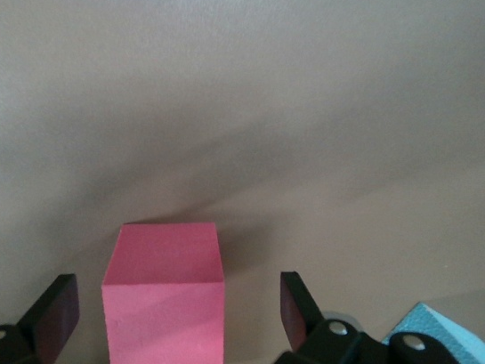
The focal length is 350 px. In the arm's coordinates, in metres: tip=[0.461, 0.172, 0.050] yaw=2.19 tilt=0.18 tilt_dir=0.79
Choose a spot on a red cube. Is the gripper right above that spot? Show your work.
Red cube: at (165, 297)
Spot straight below the gripper: (180, 261)
Gap right in the picture ≈ -0.007 m
Gap up in the picture ≈ -0.011 m
Picture right, in the arm's axes = (cos(yaw), sin(yaw)) = (cos(2.19), sin(2.19)) = (-0.580, 0.814)
Picture up, in the arm's axes = (-sin(yaw), cos(yaw)) = (-0.814, -0.580)
Move = gap right × picture right + gap up × picture up = -0.007 × (-0.580, 0.814) + (-0.011) × (-0.814, -0.580) = (0.013, 0.001) m
Target = tip + move = (0.461, 0.172) + (0.013, 0.001) = (0.474, 0.173) m
Length of the move = √(0.013² + 0.001²) = 0.013 m
Lined up (within 0.02 m)? 0.013 < 0.02, so yes
